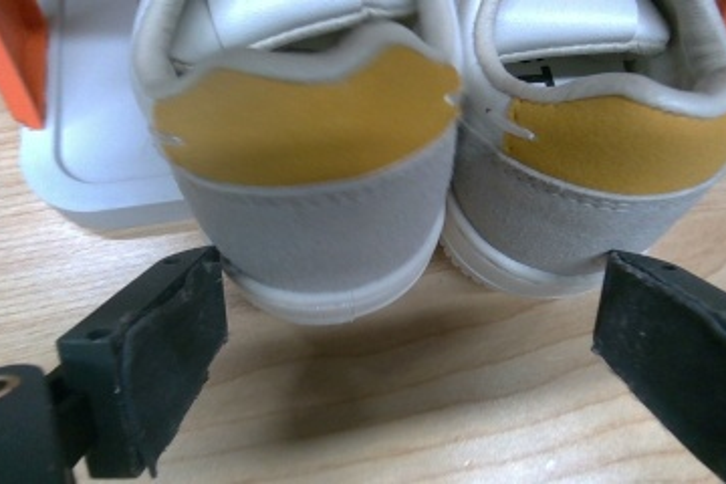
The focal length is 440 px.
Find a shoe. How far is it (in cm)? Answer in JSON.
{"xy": [297, 93], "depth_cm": 5.8}
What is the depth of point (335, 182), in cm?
7.2
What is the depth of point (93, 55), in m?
0.143
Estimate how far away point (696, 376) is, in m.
0.067
